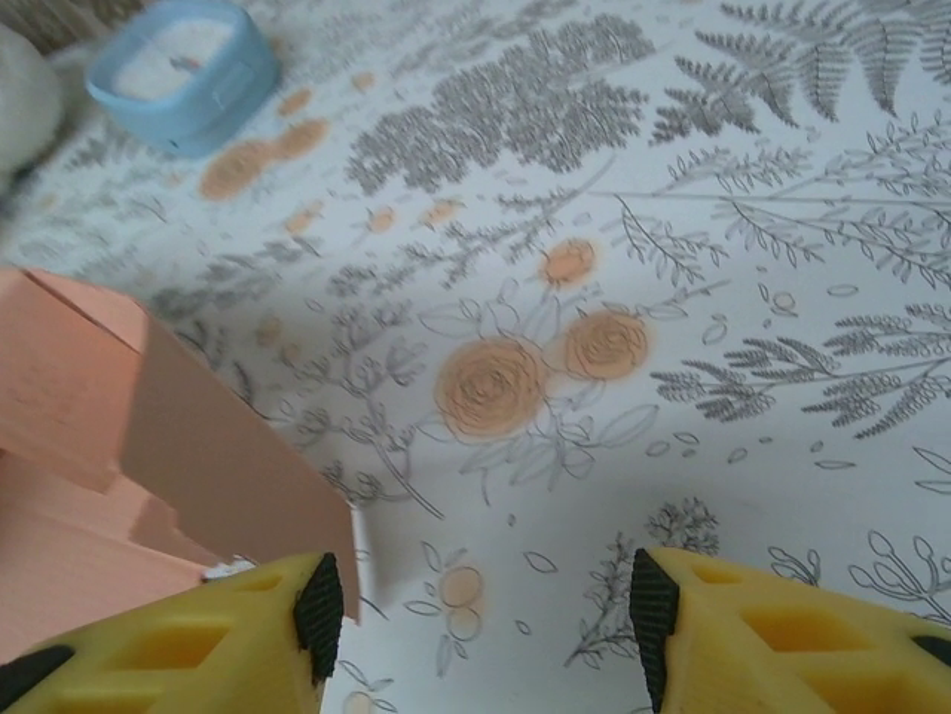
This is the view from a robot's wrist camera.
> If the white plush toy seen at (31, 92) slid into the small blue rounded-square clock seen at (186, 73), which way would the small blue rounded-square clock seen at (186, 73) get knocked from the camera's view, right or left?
Right.
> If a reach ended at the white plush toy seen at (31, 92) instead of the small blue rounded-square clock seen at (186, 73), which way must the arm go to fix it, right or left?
Right.
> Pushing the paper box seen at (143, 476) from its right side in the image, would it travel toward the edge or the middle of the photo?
The edge.
